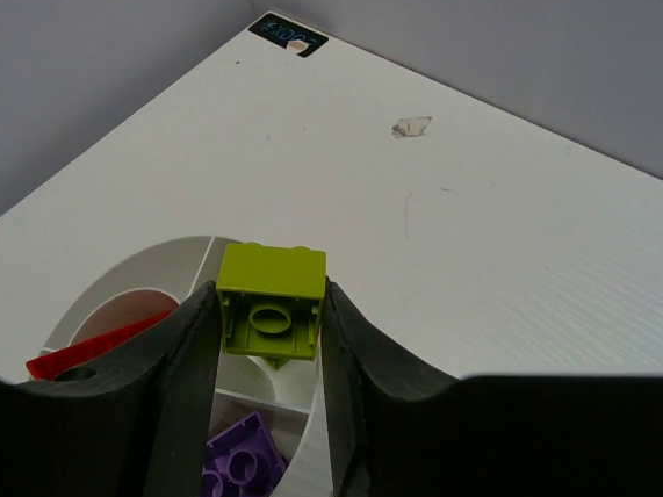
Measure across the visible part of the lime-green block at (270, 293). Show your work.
True size ≈ 3.5 cm
Edge pixels: (266, 357), (274, 247)
Size in pixels = √((274 - 266)² + (357 - 247)²) = 110 px
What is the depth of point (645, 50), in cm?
23.3
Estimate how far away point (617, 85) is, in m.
0.257
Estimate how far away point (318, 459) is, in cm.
16.7
